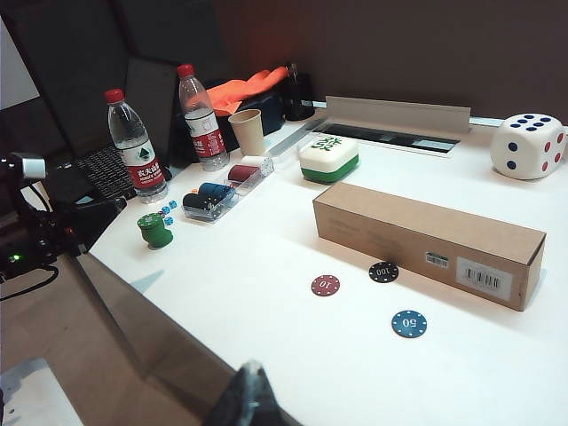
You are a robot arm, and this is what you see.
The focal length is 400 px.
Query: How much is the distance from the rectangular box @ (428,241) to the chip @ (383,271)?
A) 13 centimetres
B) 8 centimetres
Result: B) 8 centimetres
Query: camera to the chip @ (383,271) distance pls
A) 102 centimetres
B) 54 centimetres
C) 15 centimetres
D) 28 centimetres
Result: B) 54 centimetres
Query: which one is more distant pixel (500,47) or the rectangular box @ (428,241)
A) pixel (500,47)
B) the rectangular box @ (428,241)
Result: A) pixel (500,47)
